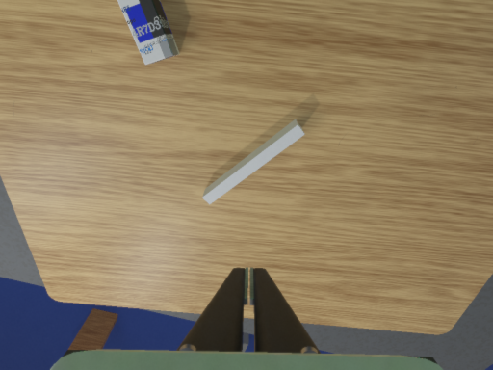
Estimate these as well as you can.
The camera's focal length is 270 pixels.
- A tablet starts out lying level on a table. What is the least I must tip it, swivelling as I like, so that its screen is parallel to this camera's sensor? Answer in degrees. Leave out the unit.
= 29
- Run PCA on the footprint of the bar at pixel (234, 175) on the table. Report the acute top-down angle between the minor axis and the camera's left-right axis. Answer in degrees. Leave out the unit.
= 46
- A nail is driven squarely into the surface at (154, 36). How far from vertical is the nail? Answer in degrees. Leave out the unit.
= 0
